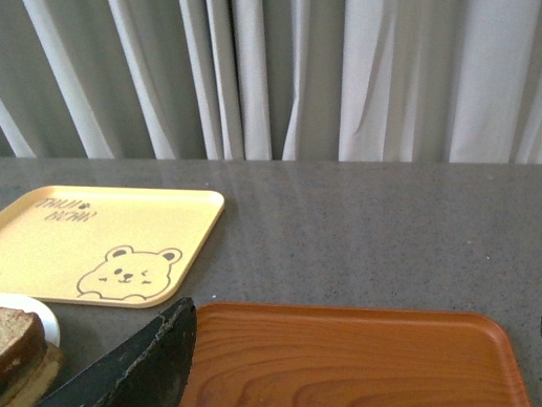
L/R offset to the wooden tray at 294,384 from the tips? Round it.
4 cm to the left

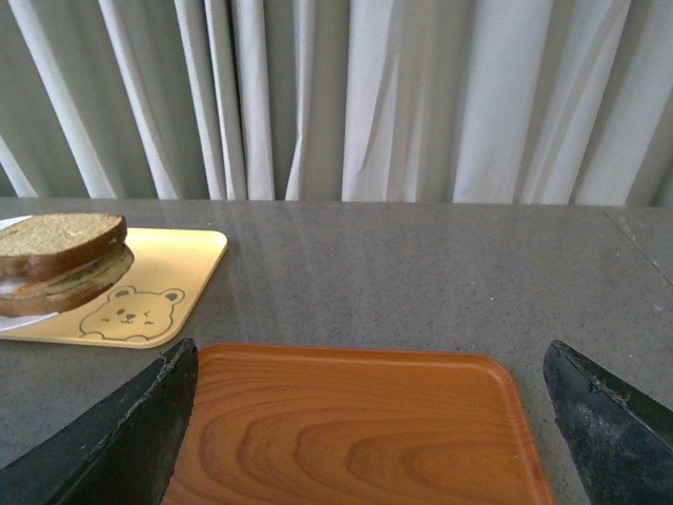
L/R offset to the slice at 61,294 from the tips? Round it.
26 cm to the left

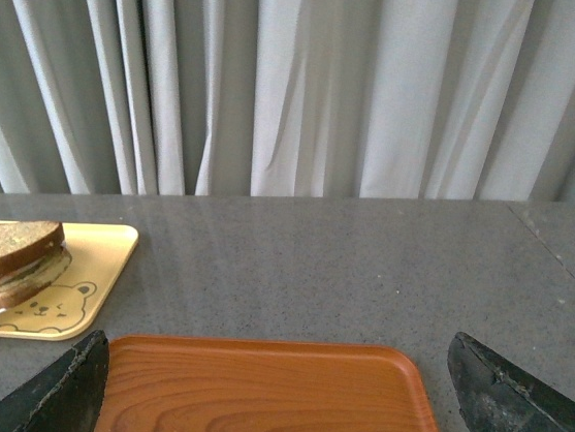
L/R offset to the wooden tray at 204,415 from the tips? Round it.
4 cm to the left

